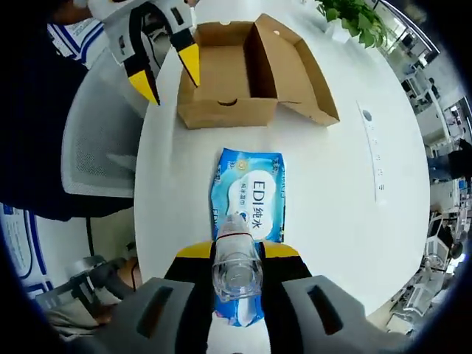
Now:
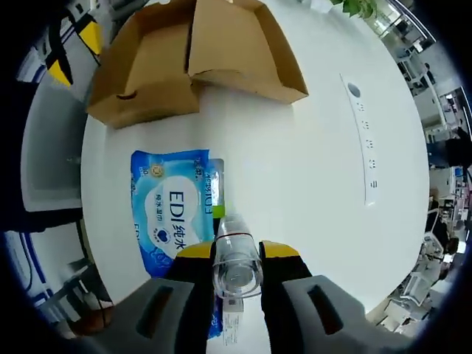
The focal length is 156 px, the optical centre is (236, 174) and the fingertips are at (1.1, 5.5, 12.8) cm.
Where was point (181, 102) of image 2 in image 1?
[262, 116]
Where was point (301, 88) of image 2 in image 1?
[335, 115]
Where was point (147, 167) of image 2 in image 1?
[234, 162]
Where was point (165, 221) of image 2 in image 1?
[247, 205]
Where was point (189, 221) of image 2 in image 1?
[267, 204]
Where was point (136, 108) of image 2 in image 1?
[225, 114]
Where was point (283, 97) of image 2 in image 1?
[323, 122]
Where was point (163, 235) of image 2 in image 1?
[243, 216]
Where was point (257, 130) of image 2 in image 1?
[305, 143]
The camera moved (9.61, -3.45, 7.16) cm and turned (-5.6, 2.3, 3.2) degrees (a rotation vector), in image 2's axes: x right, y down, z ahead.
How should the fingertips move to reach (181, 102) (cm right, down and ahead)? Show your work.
Match in image 1: (262, 116)
Lens distortion: too large to triangulate
Depth: about 17.6 cm
Right of the camera: about -7.1 cm
Down from the camera: about -9.3 cm
Offset = (right, down, depth) - fingertips = (-7.1, -9.3, 17.6) - (1.1, 5.5, 12.8) = (-8.2, -14.8, 4.8) cm
Between the fingers? no
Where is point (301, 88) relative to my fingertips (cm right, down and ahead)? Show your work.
Match in image 1: (335, 115)
Lens distortion: too large to triangulate
Depth: about 18.7 cm
Right of the camera: about 9.4 cm
Down from the camera: about -12.6 cm
Offset = (right, down, depth) - fingertips = (9.4, -12.6, 18.7) - (1.1, 5.5, 12.8) = (8.3, -18.1, 5.9) cm
Between the fingers? no
